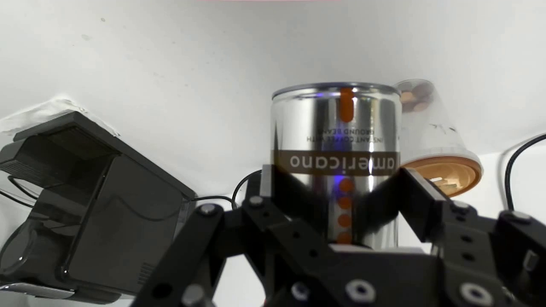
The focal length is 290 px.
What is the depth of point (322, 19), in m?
0.320
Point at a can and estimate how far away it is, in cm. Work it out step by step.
Pixel: (336, 117)
Opposite edges: (271, 162), (398, 166)
Size in the image = √((398 − 271)² + (166 − 162)²) = 127 px
Actual size ≈ 6.6 cm
Distance from the camera = focal length × actual size ÷ size in the image = 290 × 6.6 ÷ 127 = 15.1 cm
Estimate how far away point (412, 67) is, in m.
0.365
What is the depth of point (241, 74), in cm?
38.9
